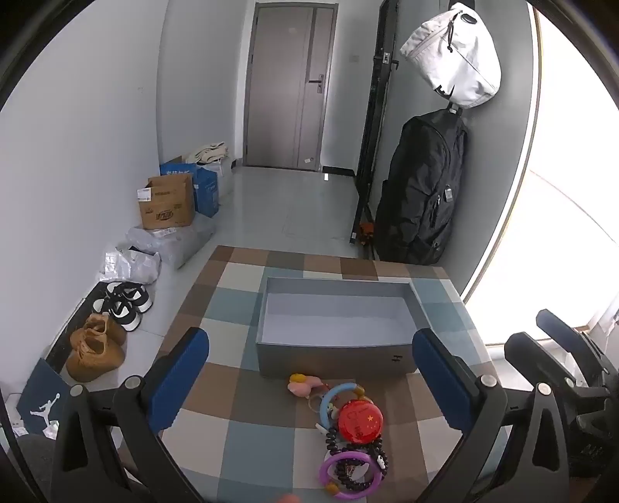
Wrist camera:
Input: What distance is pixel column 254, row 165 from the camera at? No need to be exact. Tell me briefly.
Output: It's roughly 240 cm from the lens.
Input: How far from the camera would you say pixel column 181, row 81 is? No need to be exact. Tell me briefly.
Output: Pixel column 181, row 81 sits about 99 cm away.
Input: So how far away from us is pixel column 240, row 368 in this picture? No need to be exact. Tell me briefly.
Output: Close to 23 cm.
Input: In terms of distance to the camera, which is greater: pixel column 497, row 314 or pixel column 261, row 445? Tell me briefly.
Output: pixel column 497, row 314
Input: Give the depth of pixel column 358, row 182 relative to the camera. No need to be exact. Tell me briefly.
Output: Roughly 216 cm from the viewpoint.
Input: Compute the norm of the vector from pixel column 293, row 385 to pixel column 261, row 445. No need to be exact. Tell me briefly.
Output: About 7 cm apart.
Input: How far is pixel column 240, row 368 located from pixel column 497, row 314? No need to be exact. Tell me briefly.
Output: Roughly 68 cm.
